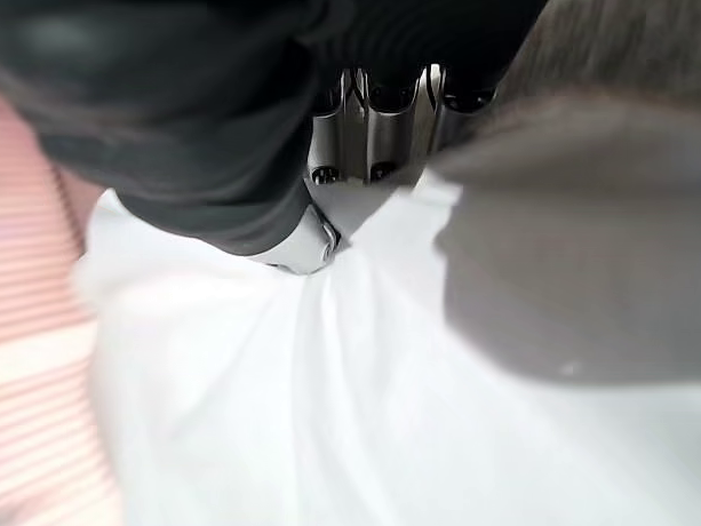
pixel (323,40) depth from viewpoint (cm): 9
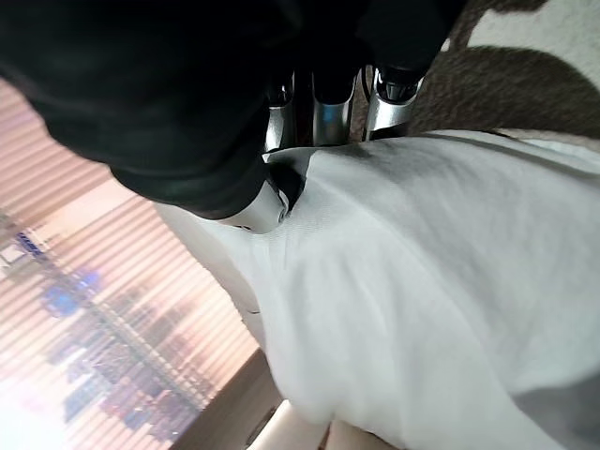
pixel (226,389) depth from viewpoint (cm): 112
